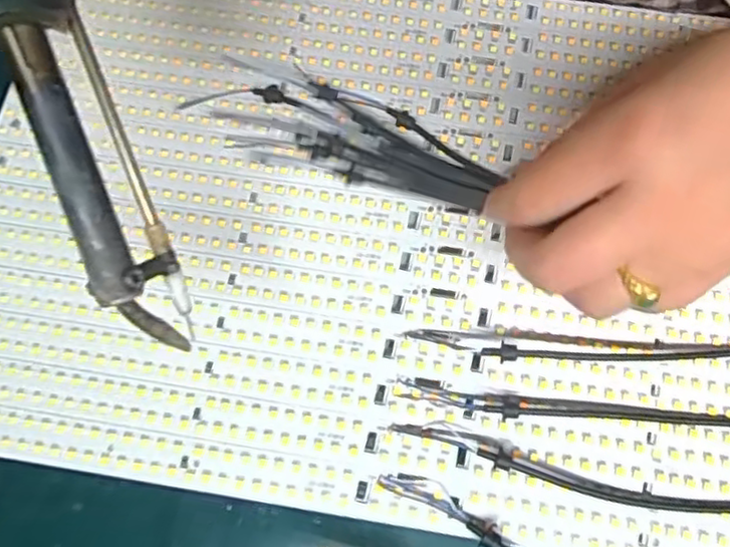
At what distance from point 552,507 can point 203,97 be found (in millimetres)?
230

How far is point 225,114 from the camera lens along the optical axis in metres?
0.310

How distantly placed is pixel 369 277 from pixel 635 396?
11.8cm

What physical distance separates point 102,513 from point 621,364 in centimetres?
22.0

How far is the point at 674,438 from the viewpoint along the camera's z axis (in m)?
0.246

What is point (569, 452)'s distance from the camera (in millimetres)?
254

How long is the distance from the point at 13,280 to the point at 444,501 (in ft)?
0.663

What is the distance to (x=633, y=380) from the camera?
253 mm

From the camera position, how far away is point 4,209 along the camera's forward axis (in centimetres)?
32.0

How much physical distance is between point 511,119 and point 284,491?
0.177m

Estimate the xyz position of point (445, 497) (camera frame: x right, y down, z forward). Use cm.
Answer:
(3.3, 8.4, 26.0)

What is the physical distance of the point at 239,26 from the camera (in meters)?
0.317

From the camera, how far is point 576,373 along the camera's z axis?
258 mm

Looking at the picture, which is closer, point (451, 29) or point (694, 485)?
point (694, 485)

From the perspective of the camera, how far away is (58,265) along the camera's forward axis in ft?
1.020

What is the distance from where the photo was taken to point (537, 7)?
0.292 m

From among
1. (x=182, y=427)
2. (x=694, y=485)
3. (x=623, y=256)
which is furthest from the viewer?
(x=182, y=427)

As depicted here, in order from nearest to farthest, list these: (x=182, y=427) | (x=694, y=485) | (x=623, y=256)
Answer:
(x=623, y=256), (x=694, y=485), (x=182, y=427)

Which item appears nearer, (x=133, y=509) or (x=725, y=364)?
(x=725, y=364)

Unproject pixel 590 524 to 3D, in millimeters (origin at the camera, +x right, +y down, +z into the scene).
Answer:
(86, 94, 248)

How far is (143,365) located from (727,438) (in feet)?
0.768

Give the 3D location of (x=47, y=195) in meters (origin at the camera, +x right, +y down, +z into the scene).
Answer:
(-0.136, -0.037, 0.320)

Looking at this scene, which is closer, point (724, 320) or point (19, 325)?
point (724, 320)
